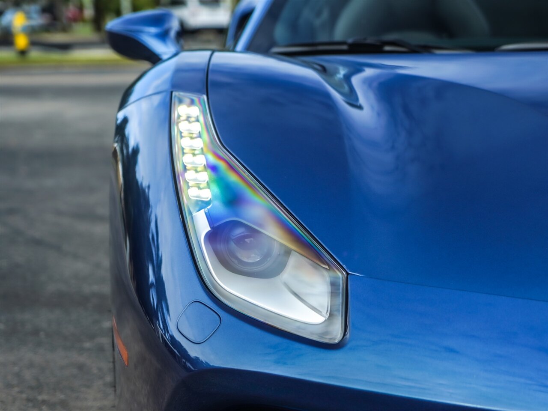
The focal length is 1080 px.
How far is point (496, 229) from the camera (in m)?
2.002
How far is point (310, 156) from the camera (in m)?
2.101
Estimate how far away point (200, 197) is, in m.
2.046
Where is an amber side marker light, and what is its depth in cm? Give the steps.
Location: (120, 343)
Endpoints: (112, 316), (127, 365)
Size in pixels = √((127 − 112)² + (365 − 316)²) = 51 px
Physical size ≈ 9.7 cm
Depth = focal length × physical size ÷ size in pixels = 1080 × 9.7 ÷ 51 = 205.4 cm
